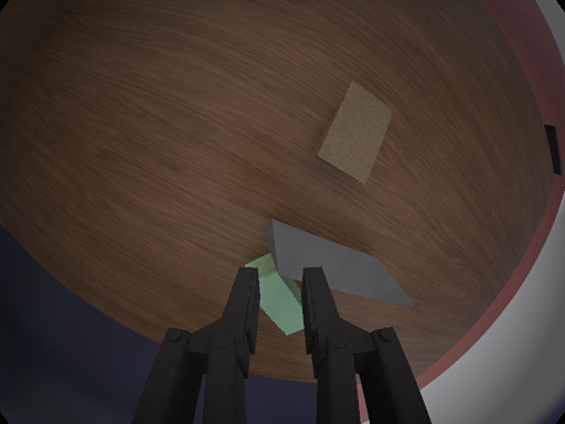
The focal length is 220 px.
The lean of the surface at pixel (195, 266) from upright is 90 deg.
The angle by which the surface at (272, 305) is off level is 0 deg.
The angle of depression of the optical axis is 69 deg.
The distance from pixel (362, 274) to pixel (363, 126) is 12 centimeters.
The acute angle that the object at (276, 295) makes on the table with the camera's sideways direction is 62 deg.
